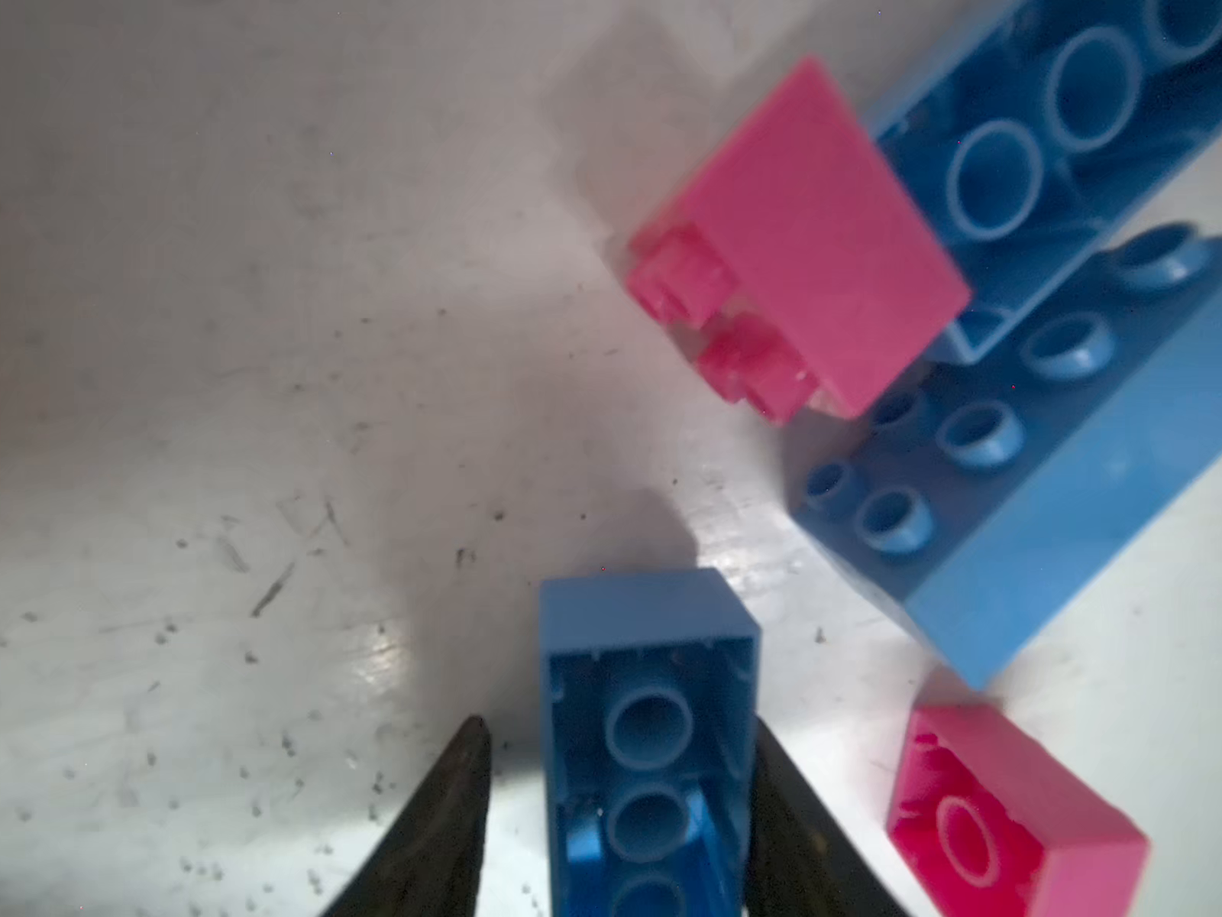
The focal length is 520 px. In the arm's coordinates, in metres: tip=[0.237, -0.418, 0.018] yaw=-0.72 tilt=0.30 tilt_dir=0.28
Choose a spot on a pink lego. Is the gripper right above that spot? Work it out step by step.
Pink lego: pixel (1011, 842)
Spot straight below the gripper: (604, 719)
Offset right in the picture ≈ 0.067 m
Offset up in the picture ≈ -0.012 m
Picture right, in the arm's axes = (cos(yaw), sin(yaw)) = (cos(-0.72), sin(-0.72)) = (0.752, -0.659)
Picture up, in the arm's axes = (-sin(yaw), cos(yaw)) = (0.659, 0.752)
Move = offset right * picture right + offset up * picture up = 0.067 * (0.752, -0.659) + (-0.012) * (0.659, 0.752) = (0.042, -0.053) m
Target = tip + move = (0.237, -0.418) + (0.042, -0.053) = (0.279, -0.471) m
Distance to move = sqrt(0.042^2 + (-0.053)^2) = 0.068 m
Lined up (within 0.02 m)? 0.068 >= 0.02, so no
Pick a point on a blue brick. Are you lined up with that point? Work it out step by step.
Blue brick: pixel (1200, 348)
Spot straight below the gripper: (604, 719)
Offset right in the picture ≈ 0.071 m
Offset up in the picture ≈ 0.066 m
Picture right, in the arm's axes = (cos(yaw), sin(yaw)) = (cos(-0.72), sin(-0.72)) = (0.752, -0.659)
Picture up, in the arm's axes = (-sin(yaw), cos(yaw)) = (0.659, 0.752)
Move = offset right * picture right + offset up * picture up = 0.071 * (0.752, -0.659) + 0.066 * (0.659, 0.752) = (0.097, 0.003) m
Target = tip + move = (0.237, -0.418) + (0.097, 0.003) = (0.334, -0.415) m
Distance to move = sqrt(0.097^2 + 0.003^2) = 0.097 m
Lined up (within 0.02 m)? 0.097 >= 0.02, so no
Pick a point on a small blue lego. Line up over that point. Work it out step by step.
Small blue lego: pixel (1067, 100)
Spot straight below the gripper: (604, 719)
Offset right in the picture ≈ 0.060 m
Offset up in the picture ≈ 0.097 m
Picture right, in the arm's axes = (cos(yaw), sin(yaw)) = (cos(-0.72), sin(-0.72)) = (0.752, -0.659)
Picture up, in the arm's axes = (-sin(yaw), cos(yaw)) = (0.659, 0.752)
Move = offset right * picture right + offset up * picture up = 0.060 * (0.752, -0.659) + 0.097 * (0.659, 0.752) = (0.109, 0.033) m
Target = tip + move = (0.237, -0.418) + (0.109, 0.033) = (0.346, -0.385) m
Distance to move = sqrt(0.109^2 + 0.033^2) = 0.114 m
Already lined up (within 0.02 m)? 0.114 >= 0.02, so no
